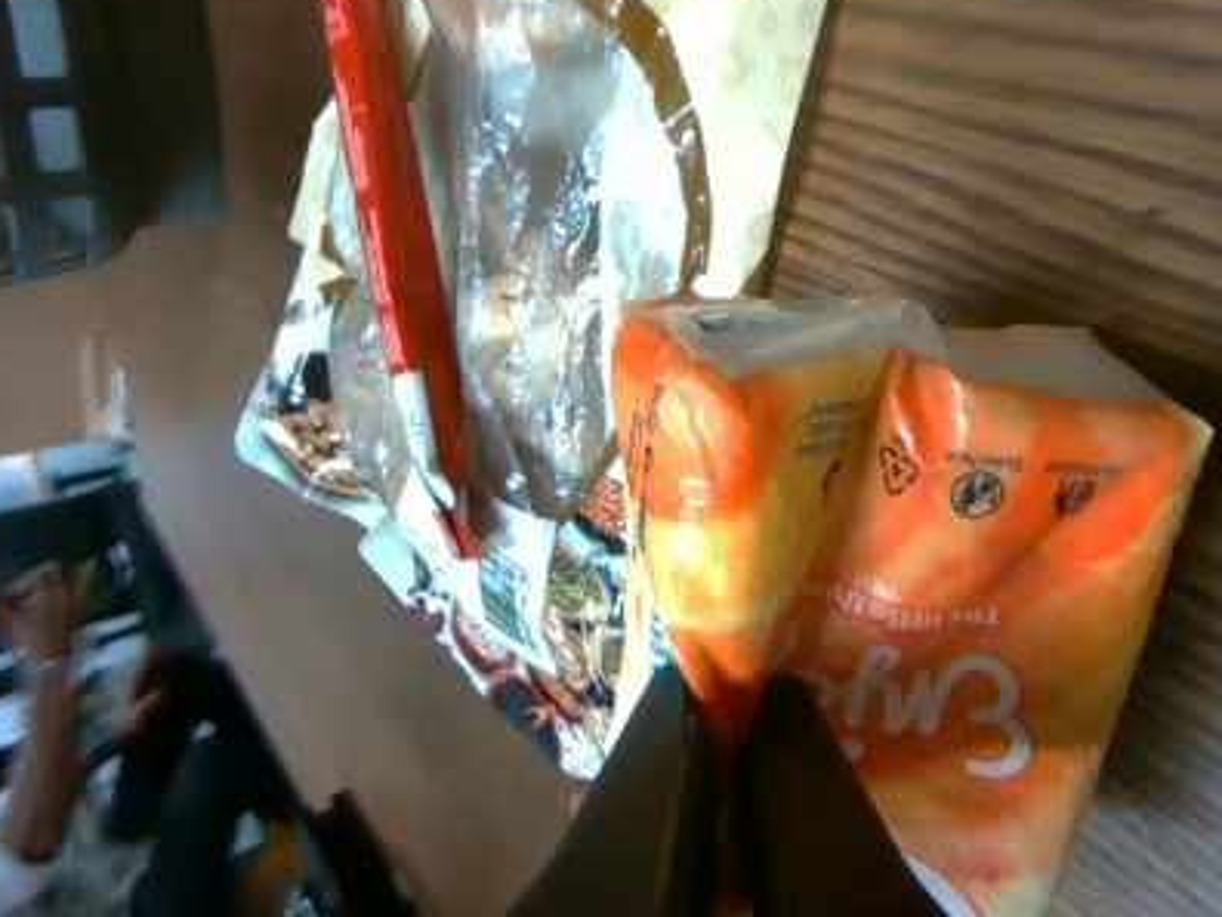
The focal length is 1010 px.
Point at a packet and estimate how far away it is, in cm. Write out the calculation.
Location: (914, 483)
Edge pixels: (631, 494), (1135, 660)
Size in the image = √((1135 - 631)² + (660 - 494)²) = 531 px
Real size ≈ 5.1 cm
Distance = focal length × real size / size in the image = 1010 × 5.1 / 531 = 9.7 cm
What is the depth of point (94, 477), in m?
3.758
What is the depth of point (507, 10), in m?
0.139
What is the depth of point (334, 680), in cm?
39.7
